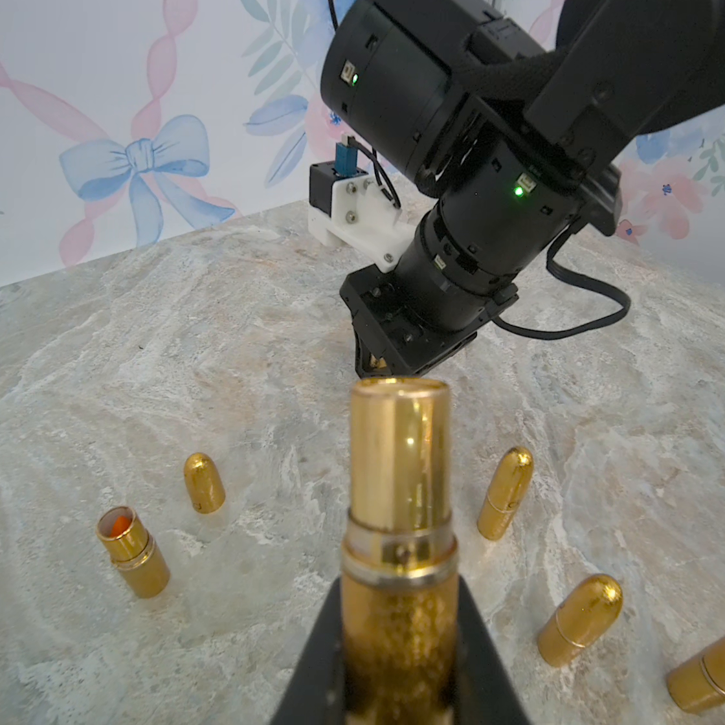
How should I move — left/right, up/down — so the gripper aims at the cap located at column 586, row 614? Answer in a sentence.
Answer: Jog 8.4 cm to the right and 10.2 cm down.
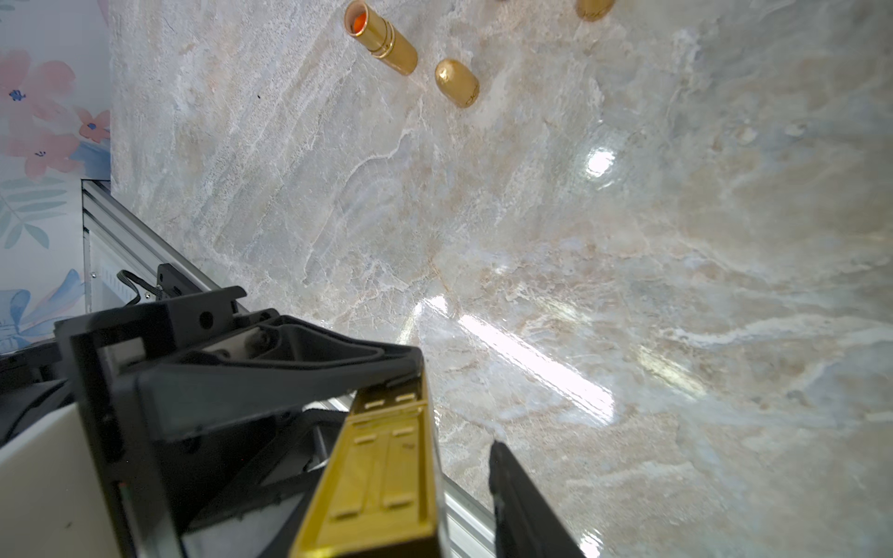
How should I move — left/right, up/down — so the gripper aims at the gold cap located at column 457, row 82? Answer in a sentence.
Answer: Jog 1.6 cm to the right and 10.2 cm up.
